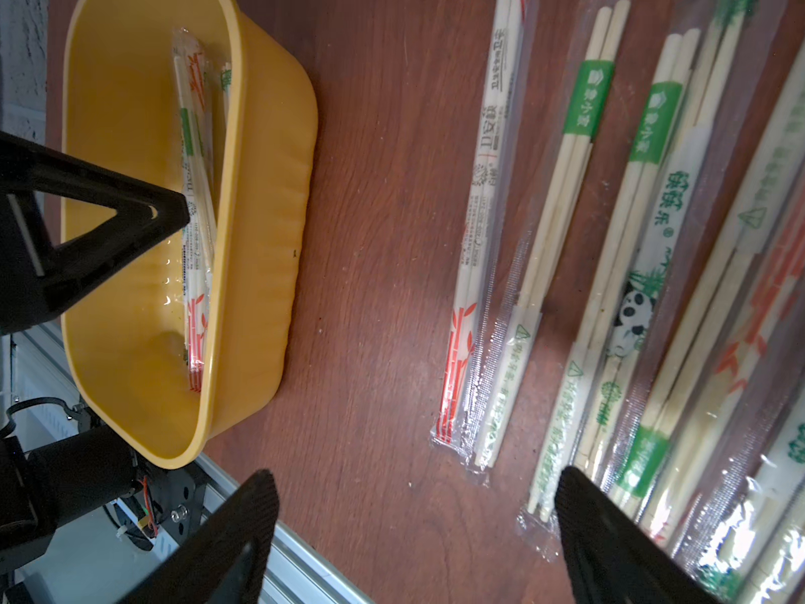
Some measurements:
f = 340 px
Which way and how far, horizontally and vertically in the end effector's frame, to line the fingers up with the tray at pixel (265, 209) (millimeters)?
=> Move the gripper 83 mm left and 48 mm up.
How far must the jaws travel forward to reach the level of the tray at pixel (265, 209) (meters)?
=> Roughly 0.11 m ahead of the tips.
